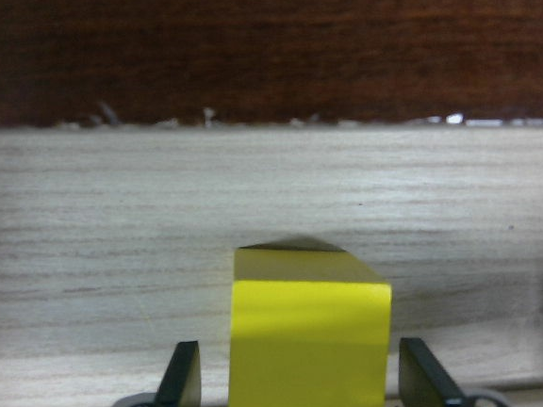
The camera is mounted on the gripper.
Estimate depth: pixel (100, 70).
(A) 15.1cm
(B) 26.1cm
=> A
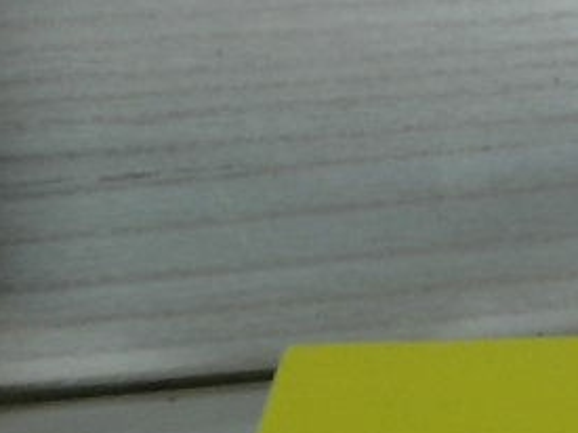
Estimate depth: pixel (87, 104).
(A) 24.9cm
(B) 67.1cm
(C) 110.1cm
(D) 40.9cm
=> A
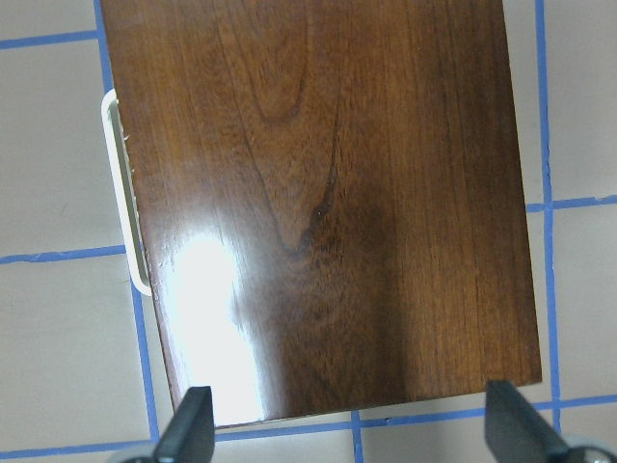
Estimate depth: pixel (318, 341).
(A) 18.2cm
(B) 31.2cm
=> B
